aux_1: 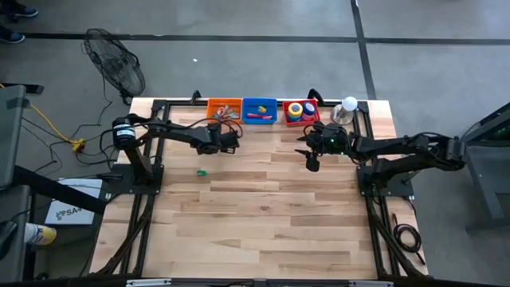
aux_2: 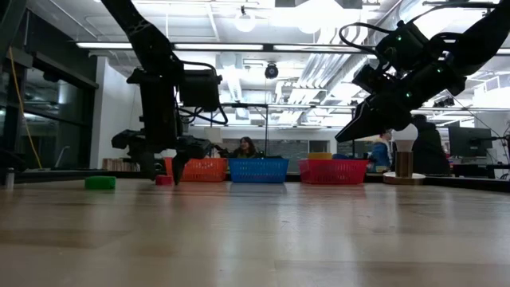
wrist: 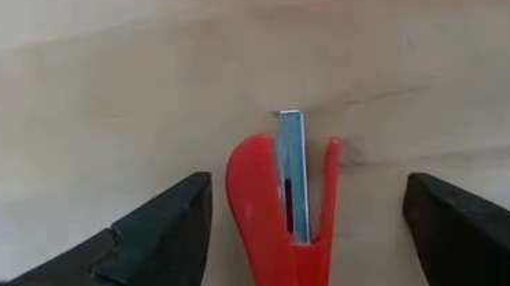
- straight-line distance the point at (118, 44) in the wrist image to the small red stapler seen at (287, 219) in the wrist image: 6cm.
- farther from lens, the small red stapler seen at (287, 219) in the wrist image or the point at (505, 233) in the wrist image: The small red stapler seen at (287, 219) in the wrist image.
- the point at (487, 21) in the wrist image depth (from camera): 11cm.
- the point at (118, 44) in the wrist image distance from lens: 12cm.
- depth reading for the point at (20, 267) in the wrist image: 12cm.
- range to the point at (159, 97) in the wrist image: 12cm.
